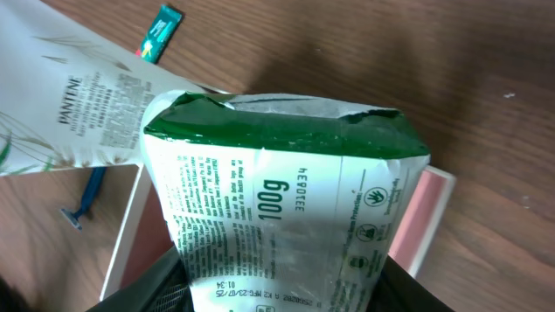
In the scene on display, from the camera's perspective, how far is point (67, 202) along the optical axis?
39.4 centimetres

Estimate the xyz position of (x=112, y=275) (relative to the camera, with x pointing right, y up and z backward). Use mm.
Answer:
(-133, -96, -225)

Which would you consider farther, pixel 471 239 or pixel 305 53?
pixel 305 53

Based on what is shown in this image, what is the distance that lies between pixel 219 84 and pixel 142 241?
16.9 cm

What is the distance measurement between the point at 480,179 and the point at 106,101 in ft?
0.796

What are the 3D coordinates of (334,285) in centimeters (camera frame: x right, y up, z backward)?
(1.4, -3.2, -6.9)

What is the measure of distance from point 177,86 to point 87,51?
5.2cm

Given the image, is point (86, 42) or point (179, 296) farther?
point (86, 42)

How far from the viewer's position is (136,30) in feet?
1.152

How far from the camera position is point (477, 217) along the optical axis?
0.204 meters

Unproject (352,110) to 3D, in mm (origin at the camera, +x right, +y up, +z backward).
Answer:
(17, 10, -65)

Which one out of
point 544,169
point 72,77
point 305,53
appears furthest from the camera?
point 305,53

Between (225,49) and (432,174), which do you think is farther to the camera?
(225,49)

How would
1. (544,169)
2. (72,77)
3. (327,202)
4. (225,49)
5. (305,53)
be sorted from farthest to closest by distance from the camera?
(225,49) → (305,53) → (544,169) → (72,77) → (327,202)

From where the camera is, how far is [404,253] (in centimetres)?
22.1

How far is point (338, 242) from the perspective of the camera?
6.2cm

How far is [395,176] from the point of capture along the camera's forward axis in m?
0.053

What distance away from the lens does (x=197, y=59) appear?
311 millimetres

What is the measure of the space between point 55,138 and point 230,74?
194 millimetres

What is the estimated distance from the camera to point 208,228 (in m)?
0.065

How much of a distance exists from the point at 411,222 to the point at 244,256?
190mm

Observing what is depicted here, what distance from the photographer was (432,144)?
21.7cm

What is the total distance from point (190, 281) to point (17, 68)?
0.103 metres
